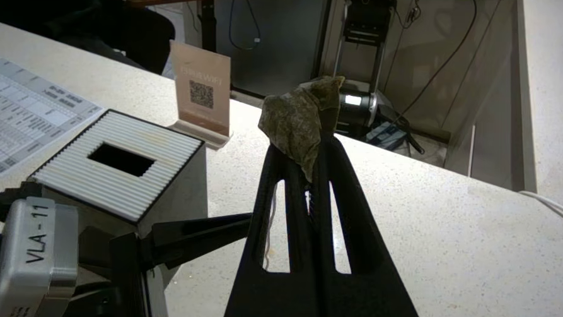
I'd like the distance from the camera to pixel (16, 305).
14.1 cm
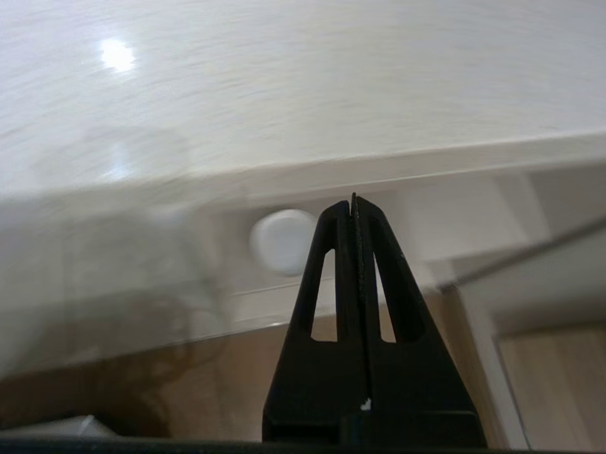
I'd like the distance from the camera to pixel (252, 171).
21.4 cm
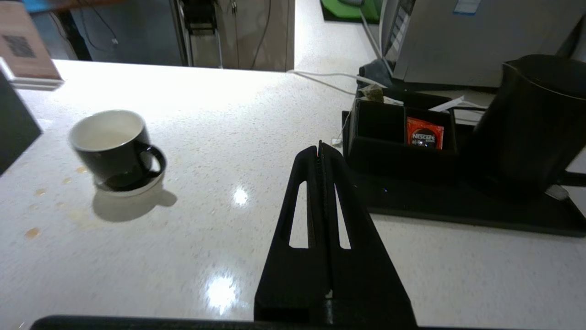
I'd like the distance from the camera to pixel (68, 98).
56.5 cm
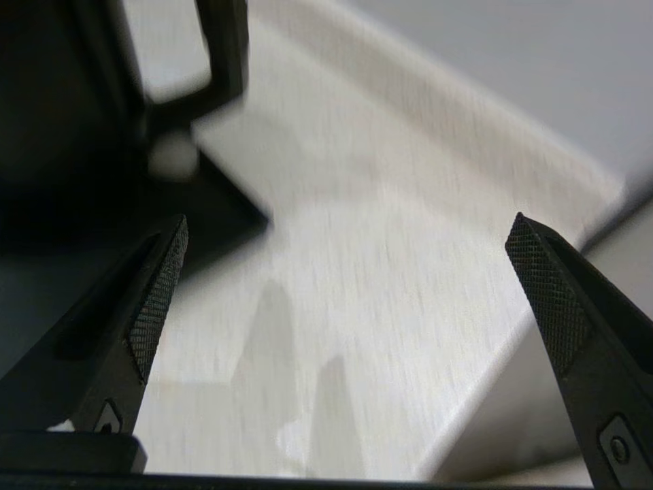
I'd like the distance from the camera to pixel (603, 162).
26.9 cm
